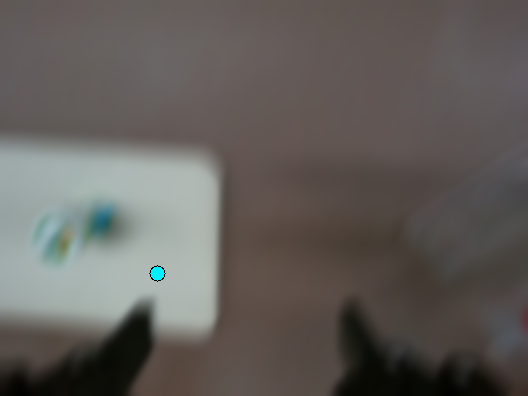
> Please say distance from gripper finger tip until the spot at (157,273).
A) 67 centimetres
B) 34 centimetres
B
